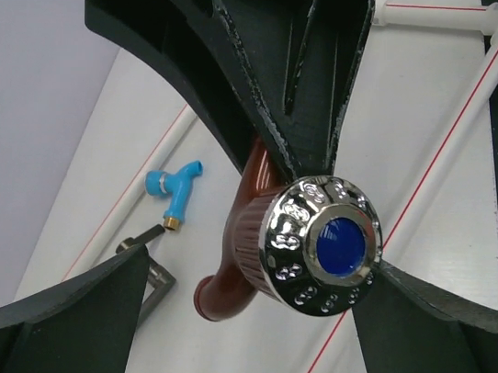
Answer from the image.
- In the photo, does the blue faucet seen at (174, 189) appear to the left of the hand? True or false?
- true
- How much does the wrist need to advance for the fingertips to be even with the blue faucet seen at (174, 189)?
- Close to 27.6 centimeters.
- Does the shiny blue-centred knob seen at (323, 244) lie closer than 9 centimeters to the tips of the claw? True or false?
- true
